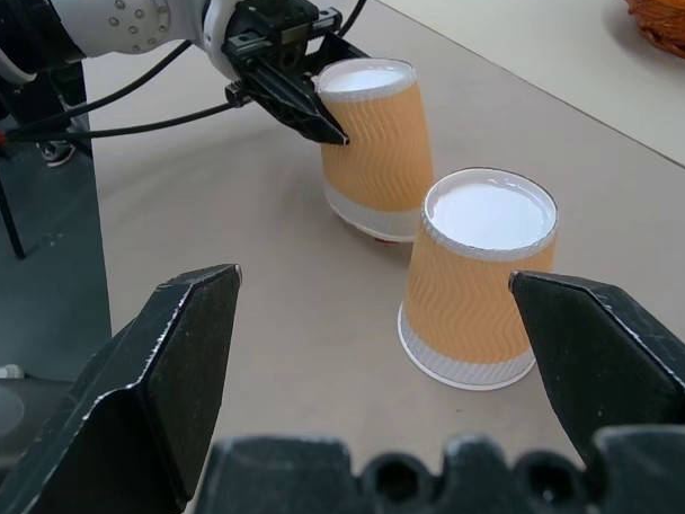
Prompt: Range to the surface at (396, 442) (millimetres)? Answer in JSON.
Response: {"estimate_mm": 200}

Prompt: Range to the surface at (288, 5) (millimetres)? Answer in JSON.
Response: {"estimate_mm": 254}

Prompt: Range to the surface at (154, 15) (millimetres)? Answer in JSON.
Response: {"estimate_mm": 278}

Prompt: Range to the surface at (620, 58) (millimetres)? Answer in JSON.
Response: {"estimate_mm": 431}

